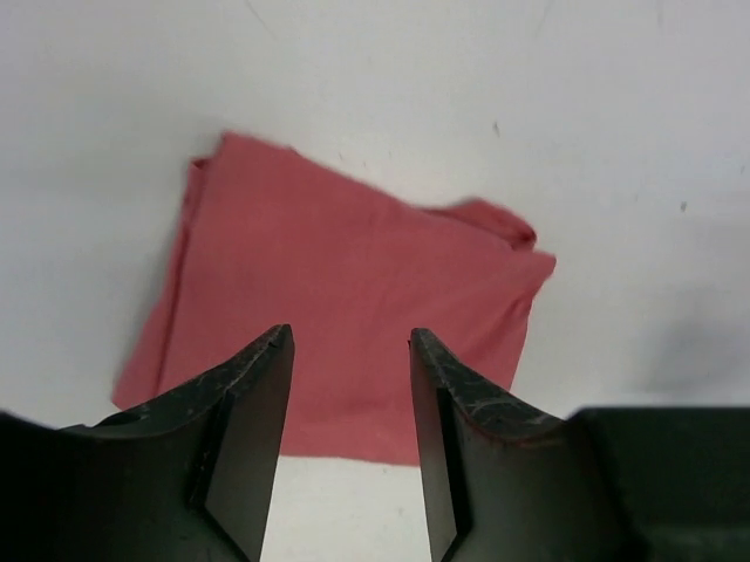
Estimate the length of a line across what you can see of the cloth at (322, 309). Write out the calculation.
Real size ~ 28.0 cm
Edges: (169, 266), (516, 365)
Size in the image = sqrt((516 - 169)**2 + (365 - 266)**2) = 361 px
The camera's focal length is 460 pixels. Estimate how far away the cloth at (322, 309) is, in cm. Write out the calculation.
Depth = focal length * real size / size in the image = 460 * 28.0 / 361 = 35.7 cm
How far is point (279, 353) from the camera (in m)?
0.132
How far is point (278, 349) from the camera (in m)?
0.129
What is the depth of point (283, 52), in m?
0.303
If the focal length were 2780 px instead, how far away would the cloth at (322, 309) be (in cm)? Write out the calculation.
Depth = focal length * real size / size in the image = 2780 * 28.0 / 361 = 215.6 cm
